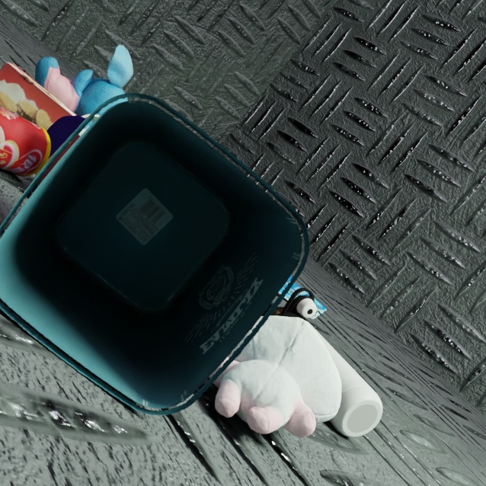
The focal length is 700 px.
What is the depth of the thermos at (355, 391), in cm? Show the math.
Edges: (289, 290), (373, 429)
Real size across the line of sight ≈ 22.5 cm
Size in pixels = √((373 - 289)² + (429 - 290)²) = 162 px
Distance = focal length · real size / size in pixels = 700 · 22.5 / 162 = 97.2 cm
